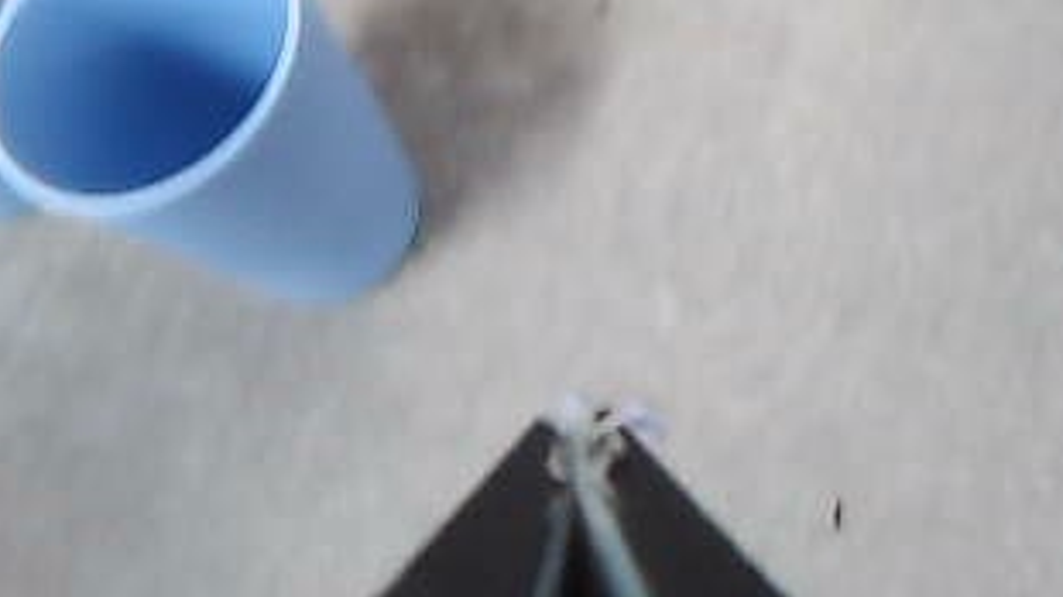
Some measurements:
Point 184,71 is 51 millimeters above the tabletop.
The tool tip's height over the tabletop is 257 millimeters.
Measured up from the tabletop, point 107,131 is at 67 millimeters.
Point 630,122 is 0 millimeters above the tabletop.
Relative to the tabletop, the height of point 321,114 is 83 millimeters.
